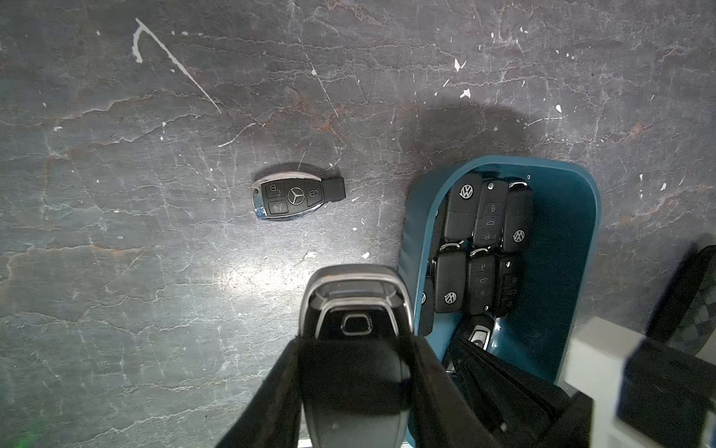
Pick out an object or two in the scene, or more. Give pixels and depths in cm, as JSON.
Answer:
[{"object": "black car key", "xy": [355, 306], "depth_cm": 7.7}, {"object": "box", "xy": [561, 232], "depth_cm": 23.7}]

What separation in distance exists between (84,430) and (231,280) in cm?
16.9

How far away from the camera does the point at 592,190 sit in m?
0.206

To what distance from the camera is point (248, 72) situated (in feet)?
0.614

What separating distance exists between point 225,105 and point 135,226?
0.361 feet

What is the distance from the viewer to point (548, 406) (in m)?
0.165

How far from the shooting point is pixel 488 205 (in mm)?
238

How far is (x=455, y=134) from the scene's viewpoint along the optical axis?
23.7 cm

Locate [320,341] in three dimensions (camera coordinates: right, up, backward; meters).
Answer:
(-0.011, -0.036, -0.077)

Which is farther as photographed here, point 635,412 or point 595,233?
point 595,233

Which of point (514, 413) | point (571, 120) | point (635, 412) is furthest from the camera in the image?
point (571, 120)

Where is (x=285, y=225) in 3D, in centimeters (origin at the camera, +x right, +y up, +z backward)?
(-6.1, -0.8, -21.6)

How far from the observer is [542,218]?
25.3 cm

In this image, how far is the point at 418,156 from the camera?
0.233 metres

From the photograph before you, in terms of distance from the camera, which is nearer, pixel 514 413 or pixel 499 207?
pixel 514 413

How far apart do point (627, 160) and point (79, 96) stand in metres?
0.524

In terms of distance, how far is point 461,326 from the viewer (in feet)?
0.891

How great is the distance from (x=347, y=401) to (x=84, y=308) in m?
0.235
